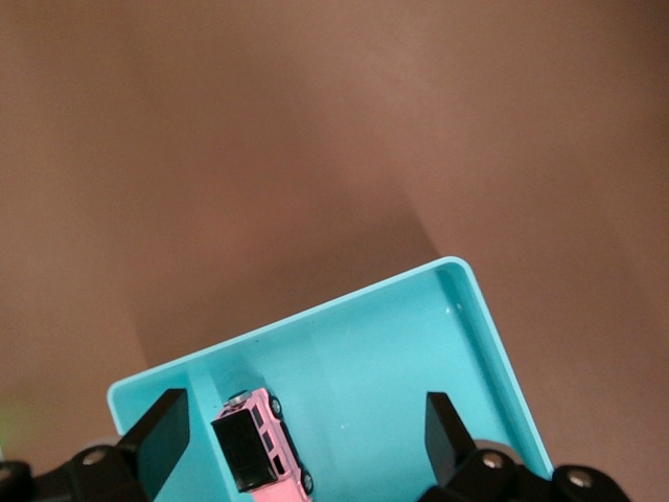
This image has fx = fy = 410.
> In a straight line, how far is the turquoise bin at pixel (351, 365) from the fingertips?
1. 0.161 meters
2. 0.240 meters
2
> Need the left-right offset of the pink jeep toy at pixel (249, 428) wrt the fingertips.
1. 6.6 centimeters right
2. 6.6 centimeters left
2
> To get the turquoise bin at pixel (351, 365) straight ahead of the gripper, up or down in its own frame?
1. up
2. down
2
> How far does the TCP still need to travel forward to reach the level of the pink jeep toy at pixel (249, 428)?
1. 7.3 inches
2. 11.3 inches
1
